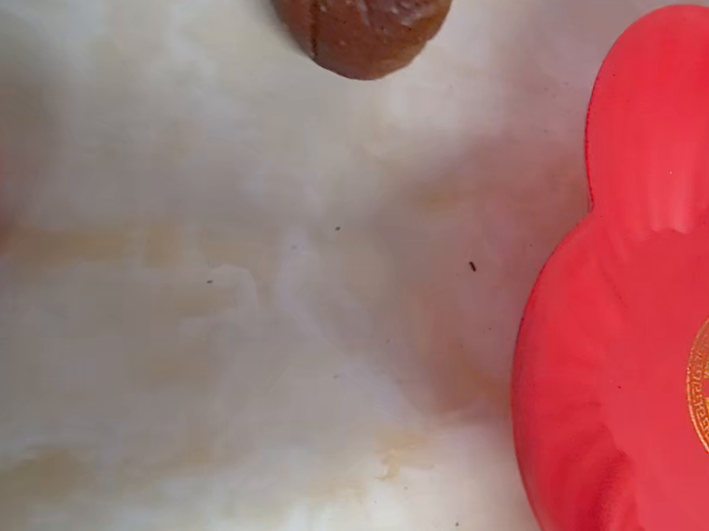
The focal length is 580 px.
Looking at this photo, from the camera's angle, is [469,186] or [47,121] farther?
[469,186]

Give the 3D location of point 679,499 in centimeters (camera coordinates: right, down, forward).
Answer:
(11.4, 7.7, 18.4)

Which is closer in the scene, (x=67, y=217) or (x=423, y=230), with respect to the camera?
(x=67, y=217)

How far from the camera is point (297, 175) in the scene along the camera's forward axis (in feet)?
0.557

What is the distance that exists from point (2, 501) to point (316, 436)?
0.225ft

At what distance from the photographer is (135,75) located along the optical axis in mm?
163

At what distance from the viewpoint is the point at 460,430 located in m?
0.171

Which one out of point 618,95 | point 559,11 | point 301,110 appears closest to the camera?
point 618,95

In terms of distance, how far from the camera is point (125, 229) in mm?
157

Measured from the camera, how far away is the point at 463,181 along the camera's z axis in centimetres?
18.3

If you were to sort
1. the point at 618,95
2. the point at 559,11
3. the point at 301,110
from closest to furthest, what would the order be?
the point at 618,95, the point at 301,110, the point at 559,11

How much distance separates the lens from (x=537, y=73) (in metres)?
0.196

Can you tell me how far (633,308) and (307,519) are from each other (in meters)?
0.122

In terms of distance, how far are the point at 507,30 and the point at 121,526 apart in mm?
177

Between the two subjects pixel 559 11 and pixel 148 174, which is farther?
pixel 559 11

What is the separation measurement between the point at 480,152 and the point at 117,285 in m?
0.109

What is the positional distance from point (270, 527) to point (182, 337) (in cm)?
5.1

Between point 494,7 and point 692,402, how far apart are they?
149mm

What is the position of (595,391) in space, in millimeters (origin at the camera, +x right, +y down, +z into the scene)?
(80, 39, 179)

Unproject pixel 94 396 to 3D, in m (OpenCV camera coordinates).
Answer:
(-0.059, 0.029, 0.150)

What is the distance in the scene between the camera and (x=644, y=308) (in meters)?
0.189

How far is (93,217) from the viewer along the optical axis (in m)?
0.156

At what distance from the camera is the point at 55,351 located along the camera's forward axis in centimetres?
15.0
